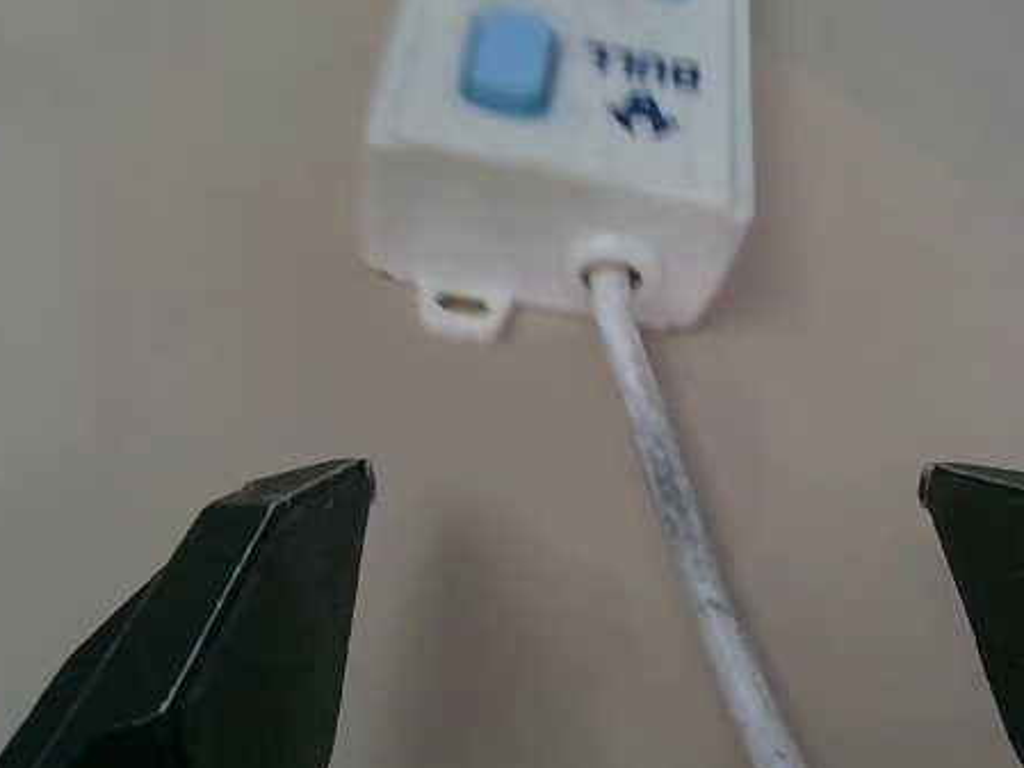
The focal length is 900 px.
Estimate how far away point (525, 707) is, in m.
0.128
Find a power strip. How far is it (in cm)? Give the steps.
Position in the image: (559, 115)
Edges: (377, 95), (749, 95)
Span in the image = 749 - 377 = 372 px
Real span ≈ 6.5 cm
Depth = focal length · real span / span in the image = 900 · 6.5 / 372 = 15.7 cm
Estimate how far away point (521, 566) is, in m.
0.140
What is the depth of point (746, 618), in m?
0.143
